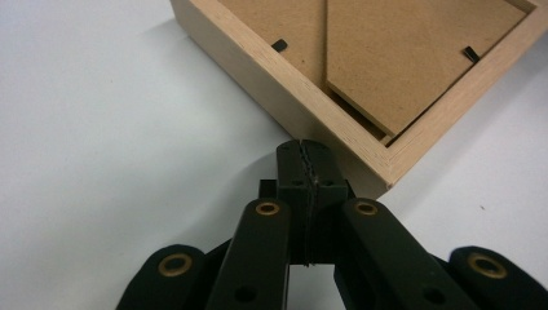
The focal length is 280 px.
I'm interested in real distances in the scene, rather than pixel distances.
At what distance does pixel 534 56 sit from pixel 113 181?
0.222m

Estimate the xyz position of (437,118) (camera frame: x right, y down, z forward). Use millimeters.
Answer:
(58, -13, 98)

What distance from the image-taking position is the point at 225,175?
115 mm

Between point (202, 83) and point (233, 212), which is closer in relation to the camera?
point (233, 212)

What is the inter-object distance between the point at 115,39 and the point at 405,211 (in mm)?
160

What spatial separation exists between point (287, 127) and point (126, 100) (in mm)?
76

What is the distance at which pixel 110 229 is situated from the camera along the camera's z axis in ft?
0.341

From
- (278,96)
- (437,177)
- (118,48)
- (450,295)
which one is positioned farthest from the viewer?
(118,48)

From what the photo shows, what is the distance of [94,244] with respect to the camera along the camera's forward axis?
0.101 m

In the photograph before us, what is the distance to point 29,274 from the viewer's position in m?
0.096

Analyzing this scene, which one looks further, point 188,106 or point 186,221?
point 188,106

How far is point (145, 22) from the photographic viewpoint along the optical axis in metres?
0.149

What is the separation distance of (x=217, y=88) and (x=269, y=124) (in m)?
0.031

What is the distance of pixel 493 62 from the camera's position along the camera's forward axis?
108mm

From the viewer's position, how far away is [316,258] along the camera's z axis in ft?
0.252

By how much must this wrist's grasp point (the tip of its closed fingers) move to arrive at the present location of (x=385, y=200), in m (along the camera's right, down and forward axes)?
(0.035, 0.012, 0.001)

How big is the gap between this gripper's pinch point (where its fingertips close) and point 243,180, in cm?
2.3

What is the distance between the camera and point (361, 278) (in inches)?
2.39

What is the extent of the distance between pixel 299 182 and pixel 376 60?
66 mm

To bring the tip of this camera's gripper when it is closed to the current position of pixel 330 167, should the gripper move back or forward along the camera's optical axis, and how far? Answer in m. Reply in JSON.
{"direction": "back", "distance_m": 0.034}

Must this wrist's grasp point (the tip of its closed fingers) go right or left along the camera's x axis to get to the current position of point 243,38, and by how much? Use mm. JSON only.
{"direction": "left", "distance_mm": 21}

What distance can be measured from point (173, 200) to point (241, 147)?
0.035 m

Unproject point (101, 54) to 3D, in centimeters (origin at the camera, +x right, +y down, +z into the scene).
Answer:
(-8.5, -5.0, 13.9)

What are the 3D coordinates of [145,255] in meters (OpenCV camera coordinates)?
(-0.046, 0.036, 0.101)

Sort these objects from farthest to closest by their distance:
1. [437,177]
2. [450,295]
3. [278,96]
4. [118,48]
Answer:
1. [118,48]
2. [437,177]
3. [278,96]
4. [450,295]

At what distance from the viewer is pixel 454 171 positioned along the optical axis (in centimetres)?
12.1

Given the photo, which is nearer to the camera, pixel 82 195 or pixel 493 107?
pixel 82 195
